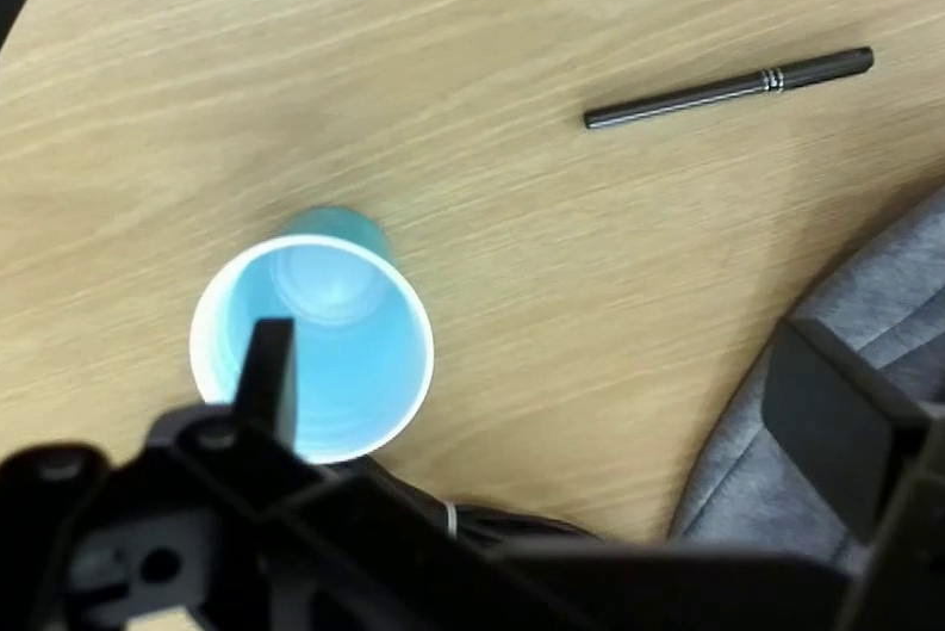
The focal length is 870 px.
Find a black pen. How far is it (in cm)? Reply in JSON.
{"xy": [728, 90], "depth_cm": 41.8}
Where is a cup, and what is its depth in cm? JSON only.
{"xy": [364, 333], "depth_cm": 42.1}
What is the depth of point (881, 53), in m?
0.42
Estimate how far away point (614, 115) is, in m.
0.42
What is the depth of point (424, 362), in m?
0.36
